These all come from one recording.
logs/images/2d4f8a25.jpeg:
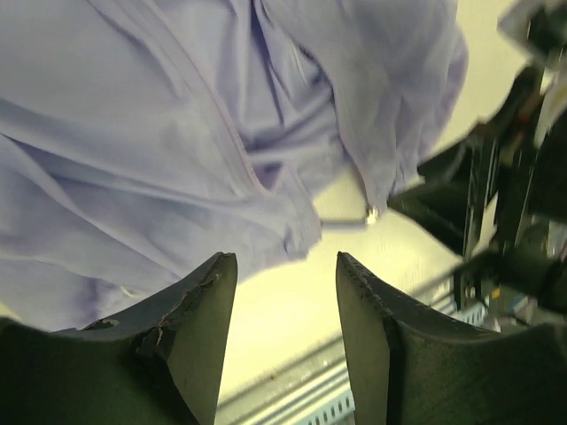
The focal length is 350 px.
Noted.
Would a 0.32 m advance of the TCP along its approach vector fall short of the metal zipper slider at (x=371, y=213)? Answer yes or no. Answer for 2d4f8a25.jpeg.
no
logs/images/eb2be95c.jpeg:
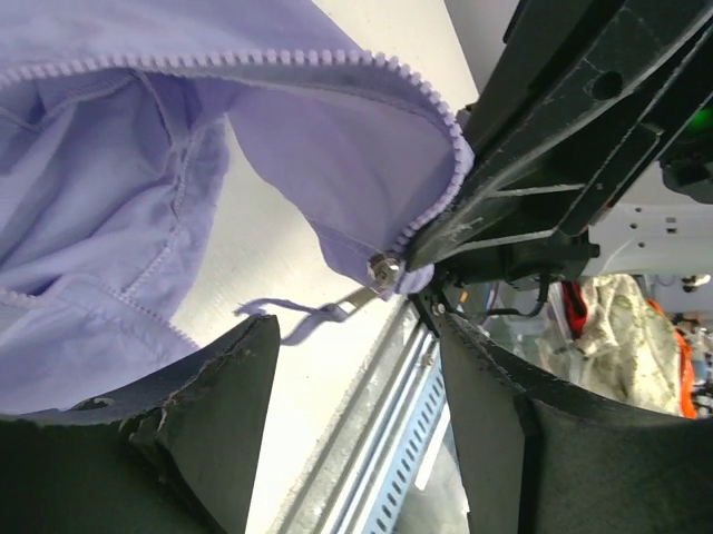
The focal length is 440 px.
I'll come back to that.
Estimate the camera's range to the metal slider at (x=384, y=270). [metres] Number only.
0.15
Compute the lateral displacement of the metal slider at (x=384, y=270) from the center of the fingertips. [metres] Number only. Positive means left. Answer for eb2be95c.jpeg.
-0.01
